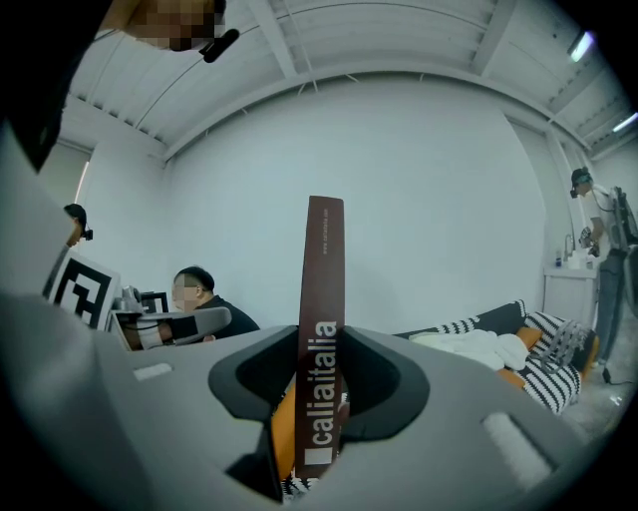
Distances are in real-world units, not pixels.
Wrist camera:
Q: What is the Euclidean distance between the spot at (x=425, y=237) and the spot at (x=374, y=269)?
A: 36 cm
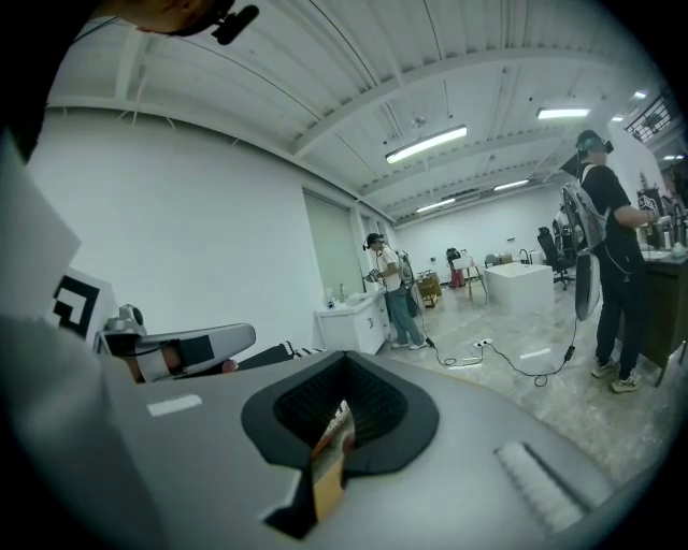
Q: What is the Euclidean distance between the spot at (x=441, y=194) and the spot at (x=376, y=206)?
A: 179 cm
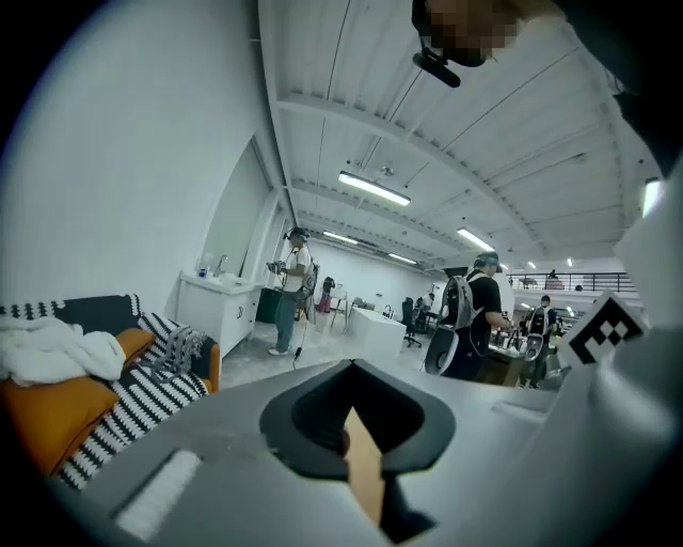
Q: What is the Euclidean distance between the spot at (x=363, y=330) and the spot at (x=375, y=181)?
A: 268 cm
